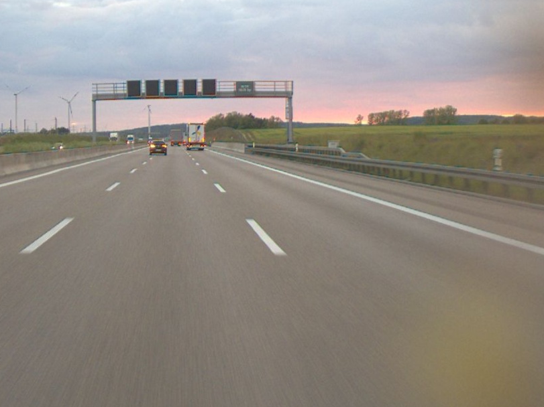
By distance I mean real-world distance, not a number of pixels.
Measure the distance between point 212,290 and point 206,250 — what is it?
401 cm

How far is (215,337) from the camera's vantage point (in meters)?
8.43

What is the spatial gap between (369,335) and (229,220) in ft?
39.2

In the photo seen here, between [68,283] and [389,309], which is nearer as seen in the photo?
[389,309]

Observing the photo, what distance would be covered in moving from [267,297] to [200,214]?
11.4 meters

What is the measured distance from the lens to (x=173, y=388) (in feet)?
22.0

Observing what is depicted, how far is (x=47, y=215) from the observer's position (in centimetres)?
2130

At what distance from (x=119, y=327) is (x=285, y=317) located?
4.85 feet

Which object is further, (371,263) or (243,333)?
(371,263)

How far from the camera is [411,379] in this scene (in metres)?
7.15

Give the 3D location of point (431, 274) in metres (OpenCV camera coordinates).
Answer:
(1.85, 0.78, 12.82)

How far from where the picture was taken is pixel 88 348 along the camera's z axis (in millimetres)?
7930

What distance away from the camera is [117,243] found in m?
16.0

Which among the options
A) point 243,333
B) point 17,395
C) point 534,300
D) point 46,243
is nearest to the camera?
point 17,395

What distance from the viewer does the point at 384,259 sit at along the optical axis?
14.4 metres

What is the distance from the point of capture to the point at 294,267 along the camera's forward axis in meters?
13.2

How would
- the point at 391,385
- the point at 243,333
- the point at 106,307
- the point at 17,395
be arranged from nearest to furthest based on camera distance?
1. the point at 17,395
2. the point at 391,385
3. the point at 243,333
4. the point at 106,307

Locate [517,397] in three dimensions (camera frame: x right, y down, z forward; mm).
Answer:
(1463, 1101, 6672)

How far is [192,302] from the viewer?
33.8 feet

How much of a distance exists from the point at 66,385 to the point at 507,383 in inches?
110

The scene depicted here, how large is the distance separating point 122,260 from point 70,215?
8006 millimetres

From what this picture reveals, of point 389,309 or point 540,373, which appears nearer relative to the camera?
point 540,373

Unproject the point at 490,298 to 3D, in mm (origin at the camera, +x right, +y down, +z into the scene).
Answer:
(2139, 887, 10890)
